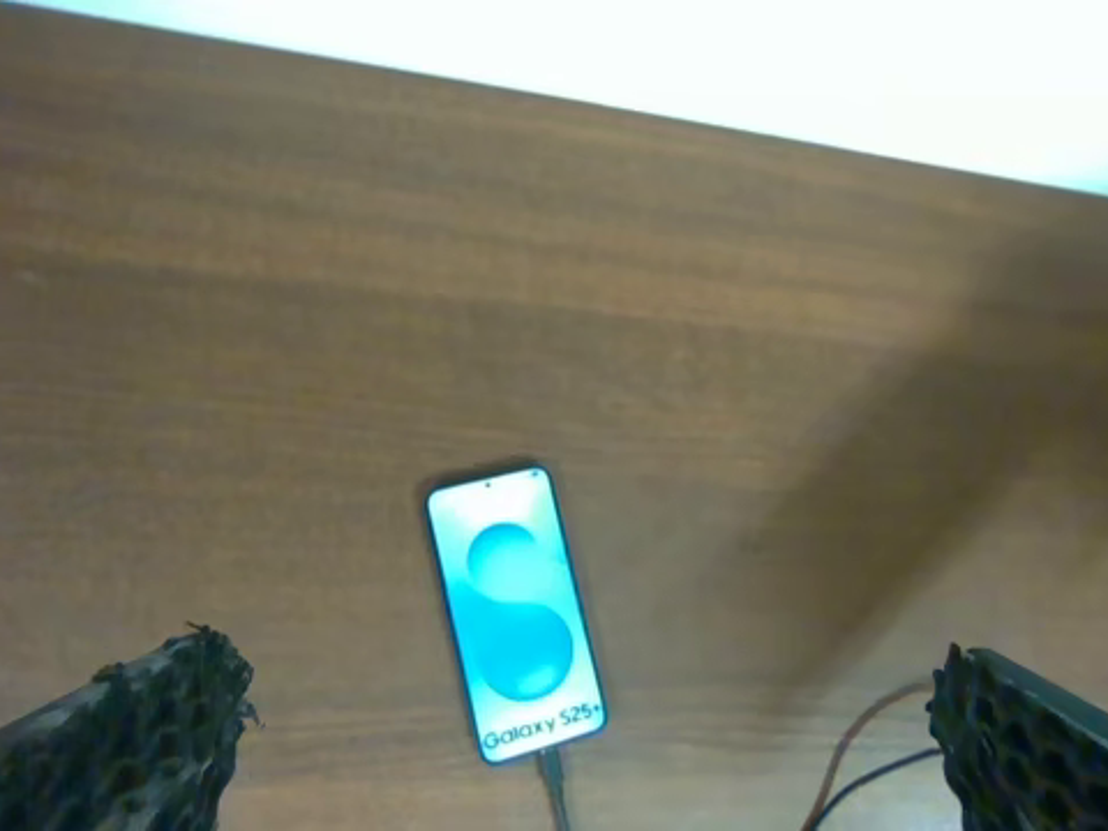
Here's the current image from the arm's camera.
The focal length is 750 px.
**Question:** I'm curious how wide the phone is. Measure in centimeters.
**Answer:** about 7.4cm

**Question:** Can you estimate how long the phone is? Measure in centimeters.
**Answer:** about 15.8cm

